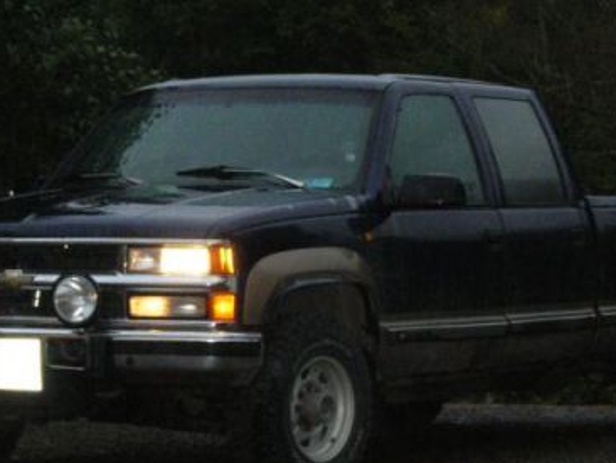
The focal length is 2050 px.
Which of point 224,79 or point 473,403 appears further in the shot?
point 473,403

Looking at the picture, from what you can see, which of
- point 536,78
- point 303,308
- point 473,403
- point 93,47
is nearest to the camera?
point 303,308

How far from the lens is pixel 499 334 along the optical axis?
9.70m

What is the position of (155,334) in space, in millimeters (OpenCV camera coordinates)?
(-597, 402, 8052)

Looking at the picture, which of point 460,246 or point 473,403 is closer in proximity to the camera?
point 460,246

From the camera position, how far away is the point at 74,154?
10085 mm

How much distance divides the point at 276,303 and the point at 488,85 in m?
2.65

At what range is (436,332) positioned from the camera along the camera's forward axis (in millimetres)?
9283

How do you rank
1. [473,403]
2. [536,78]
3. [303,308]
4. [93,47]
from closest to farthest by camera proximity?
1. [303,308]
2. [93,47]
3. [473,403]
4. [536,78]

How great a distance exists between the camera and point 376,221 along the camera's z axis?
9.00 meters

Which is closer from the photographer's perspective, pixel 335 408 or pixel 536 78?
pixel 335 408

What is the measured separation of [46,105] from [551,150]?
4.89 meters

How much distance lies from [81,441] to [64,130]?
4000 mm

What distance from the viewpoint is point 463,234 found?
9.59 m

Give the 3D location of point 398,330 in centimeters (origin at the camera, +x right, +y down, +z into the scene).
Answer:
(40, 44, 903)

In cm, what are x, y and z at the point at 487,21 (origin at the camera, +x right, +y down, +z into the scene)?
(323, -379, 3696)

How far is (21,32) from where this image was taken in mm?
13847

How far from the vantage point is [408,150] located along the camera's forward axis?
9.55m

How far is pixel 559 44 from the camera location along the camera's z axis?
108 feet

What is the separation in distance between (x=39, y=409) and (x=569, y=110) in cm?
2413

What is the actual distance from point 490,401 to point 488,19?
1924 centimetres

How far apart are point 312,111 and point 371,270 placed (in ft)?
3.15

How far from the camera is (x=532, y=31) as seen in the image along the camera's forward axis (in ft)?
112
